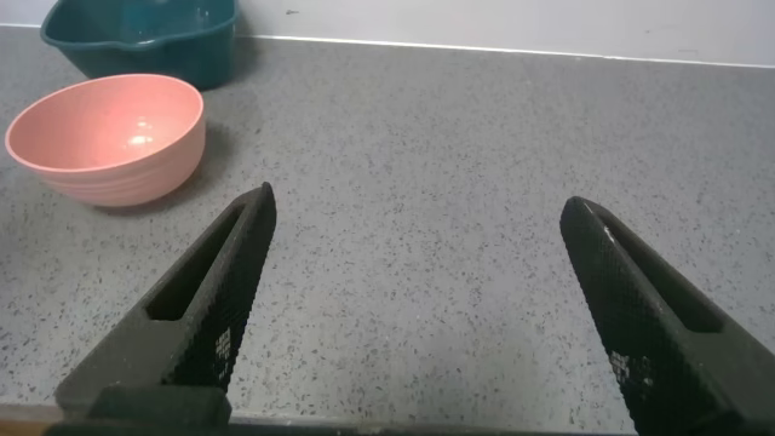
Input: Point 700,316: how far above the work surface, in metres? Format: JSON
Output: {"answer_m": 0.185}
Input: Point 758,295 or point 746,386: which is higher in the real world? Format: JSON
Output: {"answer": "point 746,386"}
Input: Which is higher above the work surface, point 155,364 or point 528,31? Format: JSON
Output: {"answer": "point 155,364"}
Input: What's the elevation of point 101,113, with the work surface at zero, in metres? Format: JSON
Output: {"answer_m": 0.051}
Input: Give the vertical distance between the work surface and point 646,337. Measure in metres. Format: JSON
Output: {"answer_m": 0.179}
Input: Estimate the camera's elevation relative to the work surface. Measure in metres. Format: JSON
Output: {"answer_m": 0.253}
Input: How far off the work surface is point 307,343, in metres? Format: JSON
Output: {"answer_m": 0.000}
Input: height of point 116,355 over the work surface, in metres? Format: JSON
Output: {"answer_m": 0.187}
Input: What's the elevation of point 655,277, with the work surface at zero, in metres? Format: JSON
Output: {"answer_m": 0.182}
